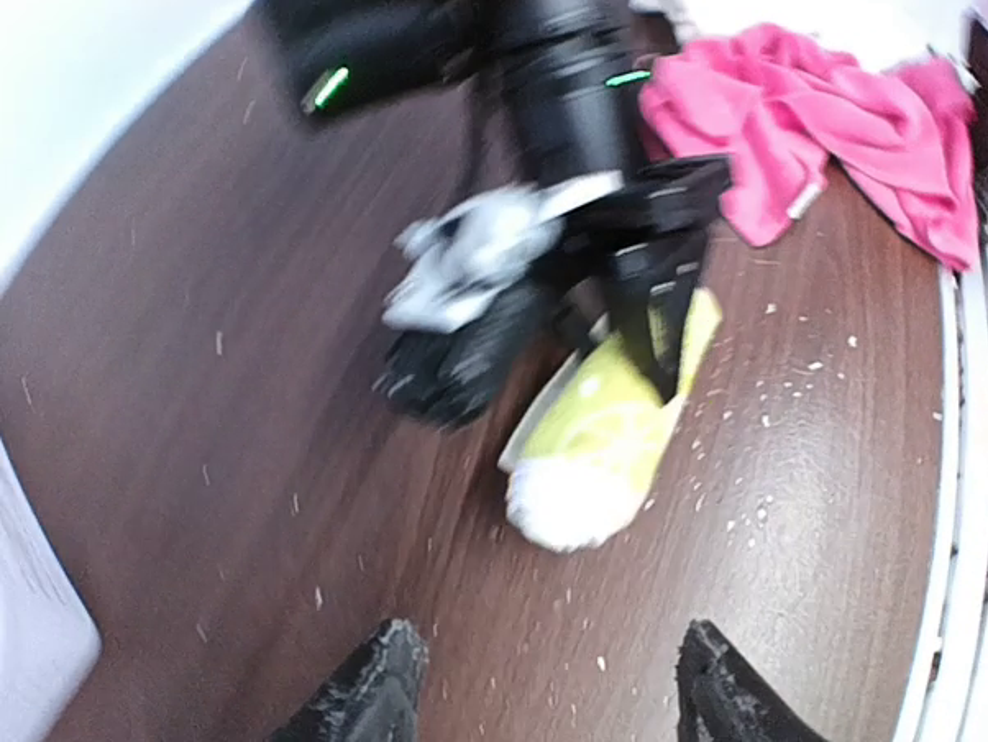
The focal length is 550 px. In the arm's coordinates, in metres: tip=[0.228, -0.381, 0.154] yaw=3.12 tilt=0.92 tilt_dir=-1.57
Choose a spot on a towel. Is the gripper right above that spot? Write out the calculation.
Towel: pixel (763, 97)
Spot straight below the gripper: (553, 643)
Gap right in the image ≈ 0.156 m
Gap up in the image ≈ 0.335 m
Image right, in the arm's axes = (cos(yaw), sin(yaw)) = (cos(3.12), sin(3.12)) = (-1.000, 0.022)
Image up, in the arm's axes = (-sin(yaw), cos(yaw)) = (-0.022, -1.000)
Move = gap right × image right + gap up × image up = 0.156 × (-1.000, 0.022) + 0.335 × (-0.022, -1.000) = (-0.163, -0.332) m
New position = tip + move = (0.228, -0.381) + (-0.163, -0.332) = (0.065, -0.713) m
Distance to move = √((-0.163)² + (-0.332)²) = 0.370 m
Lined up (within 0.02 m)? 0.370 ≥ 0.02, so no
